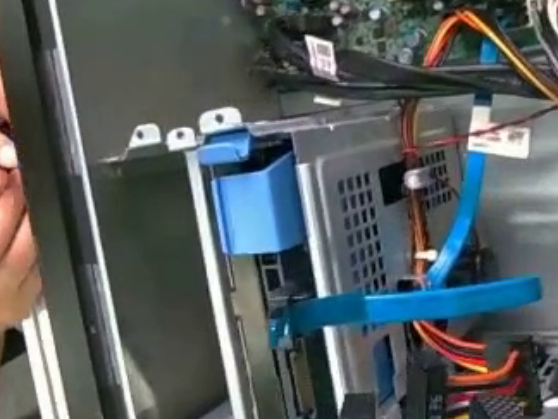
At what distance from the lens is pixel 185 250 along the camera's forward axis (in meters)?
0.312

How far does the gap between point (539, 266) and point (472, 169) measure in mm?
90

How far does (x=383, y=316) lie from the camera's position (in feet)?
0.581

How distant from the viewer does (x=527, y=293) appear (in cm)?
19.0

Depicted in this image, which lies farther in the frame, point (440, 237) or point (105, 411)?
point (440, 237)

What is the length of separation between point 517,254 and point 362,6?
0.485 feet

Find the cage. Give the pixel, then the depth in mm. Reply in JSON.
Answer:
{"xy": [353, 204], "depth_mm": 247}

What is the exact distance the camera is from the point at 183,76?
0.318m

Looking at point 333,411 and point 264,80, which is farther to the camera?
point 264,80

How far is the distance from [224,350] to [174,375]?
2.25 inches

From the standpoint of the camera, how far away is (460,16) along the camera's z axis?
0.278 metres

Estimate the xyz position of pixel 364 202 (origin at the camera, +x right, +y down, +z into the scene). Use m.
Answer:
(0.032, -0.003, 0.253)

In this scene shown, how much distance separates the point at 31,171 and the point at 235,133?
0.079 m

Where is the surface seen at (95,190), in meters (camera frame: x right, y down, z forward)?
(-0.064, -0.007, 0.253)

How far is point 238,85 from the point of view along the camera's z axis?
1.157ft

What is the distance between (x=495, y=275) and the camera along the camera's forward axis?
0.331m

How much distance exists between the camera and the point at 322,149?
0.772 ft
